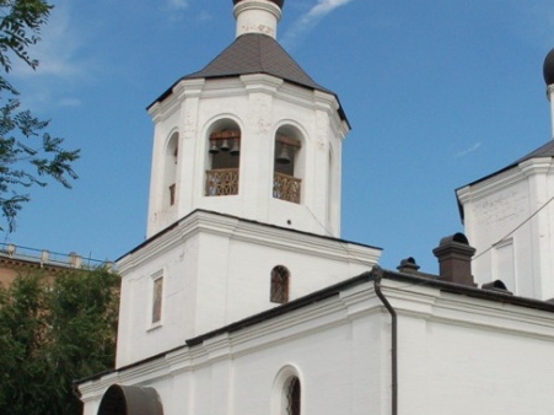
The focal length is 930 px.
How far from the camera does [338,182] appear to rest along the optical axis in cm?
2247

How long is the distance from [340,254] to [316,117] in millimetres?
3302

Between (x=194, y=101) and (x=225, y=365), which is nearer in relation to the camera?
(x=225, y=365)

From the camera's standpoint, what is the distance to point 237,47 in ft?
75.7

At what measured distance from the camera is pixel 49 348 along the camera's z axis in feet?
122

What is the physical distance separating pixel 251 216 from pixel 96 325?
19.5 meters

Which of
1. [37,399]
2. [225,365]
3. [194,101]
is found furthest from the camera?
[37,399]

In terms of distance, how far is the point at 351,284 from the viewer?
14.6 metres

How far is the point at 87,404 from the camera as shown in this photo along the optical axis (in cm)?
2498

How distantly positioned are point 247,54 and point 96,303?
20.1 meters

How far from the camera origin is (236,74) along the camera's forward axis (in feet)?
70.3

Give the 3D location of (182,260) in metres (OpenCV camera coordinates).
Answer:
(-2.03, 1.17, 20.48)

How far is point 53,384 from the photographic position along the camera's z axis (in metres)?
36.3

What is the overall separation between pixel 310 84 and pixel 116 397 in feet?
27.2

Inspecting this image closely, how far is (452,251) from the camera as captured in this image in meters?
17.9

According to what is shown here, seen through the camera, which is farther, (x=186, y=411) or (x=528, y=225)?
(x=528, y=225)

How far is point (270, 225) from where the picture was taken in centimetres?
2033

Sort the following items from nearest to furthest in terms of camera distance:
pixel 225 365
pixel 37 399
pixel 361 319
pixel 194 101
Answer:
pixel 361 319, pixel 225 365, pixel 194 101, pixel 37 399

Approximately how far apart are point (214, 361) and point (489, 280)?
10189mm

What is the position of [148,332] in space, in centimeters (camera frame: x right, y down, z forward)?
(-296, 289, 2184)

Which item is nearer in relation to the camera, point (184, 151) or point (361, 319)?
point (361, 319)

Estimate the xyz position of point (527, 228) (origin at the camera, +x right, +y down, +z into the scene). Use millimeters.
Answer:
(6843, 574, 24878)

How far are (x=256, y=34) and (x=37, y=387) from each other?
62.1 feet
